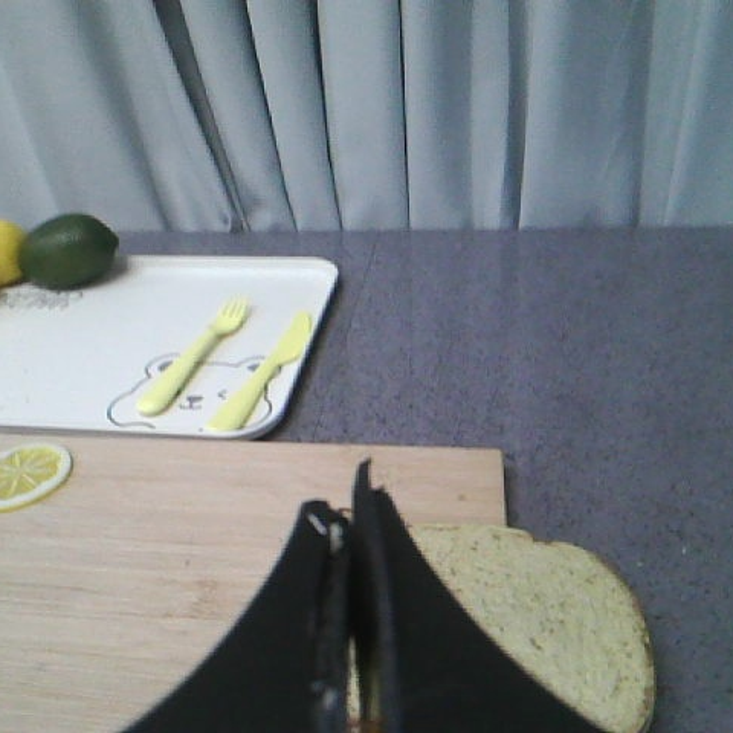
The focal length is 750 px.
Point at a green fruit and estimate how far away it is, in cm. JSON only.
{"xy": [69, 251], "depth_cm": 66.3}
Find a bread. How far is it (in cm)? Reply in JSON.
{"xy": [547, 599], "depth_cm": 32.5}
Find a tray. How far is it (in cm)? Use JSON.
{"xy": [41, 359], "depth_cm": 59.2}
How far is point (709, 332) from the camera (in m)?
0.557
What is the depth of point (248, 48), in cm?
70.6
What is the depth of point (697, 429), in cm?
46.3
